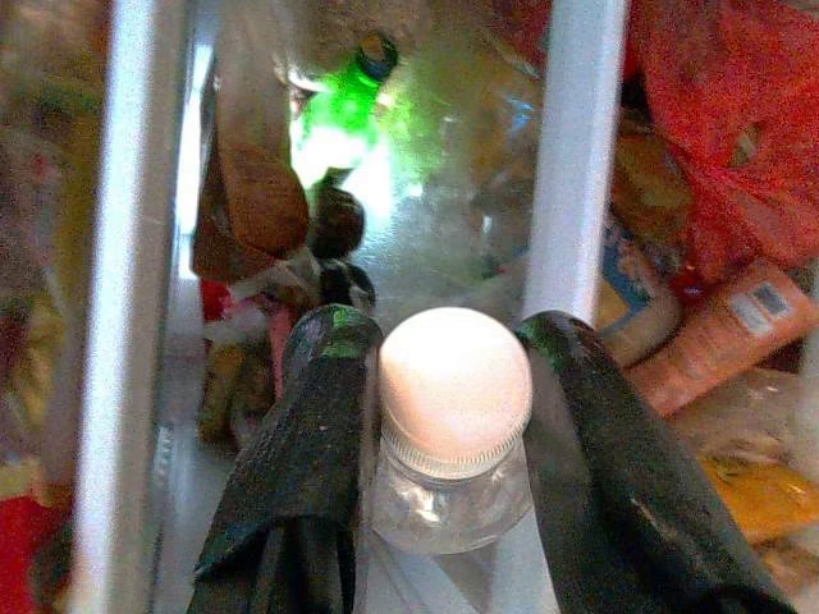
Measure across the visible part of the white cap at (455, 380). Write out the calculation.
Physical span ≈ 2.8 cm
Endpoints: (451, 307), (461, 477)
Apparent span = sqrt((461 - 451)^2 + (477 - 307)^2) = 170 px
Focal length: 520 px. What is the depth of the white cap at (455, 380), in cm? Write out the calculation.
Distance from the camera = focal length * physical span / apparent span = 520 * 2.8 / 170 = 8.6 cm
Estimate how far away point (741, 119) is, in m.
0.27
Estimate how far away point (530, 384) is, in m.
0.09
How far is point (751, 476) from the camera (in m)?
0.30
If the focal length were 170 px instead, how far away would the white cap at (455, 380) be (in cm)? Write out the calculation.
Distance from the camera = focal length * physical span / apparent span = 170 * 2.8 / 170 = 2.8 cm
